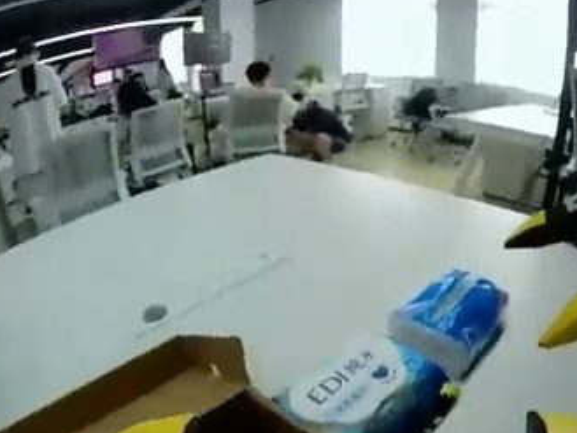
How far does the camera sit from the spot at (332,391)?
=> 27.6 centimeters.
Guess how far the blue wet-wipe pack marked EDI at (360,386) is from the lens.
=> 27.5 centimeters.
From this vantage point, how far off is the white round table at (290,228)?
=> 72.4 centimeters.
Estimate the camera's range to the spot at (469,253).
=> 57.7 centimeters.
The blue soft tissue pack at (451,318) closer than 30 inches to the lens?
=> Yes.
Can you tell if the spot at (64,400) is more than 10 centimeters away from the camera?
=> Yes.
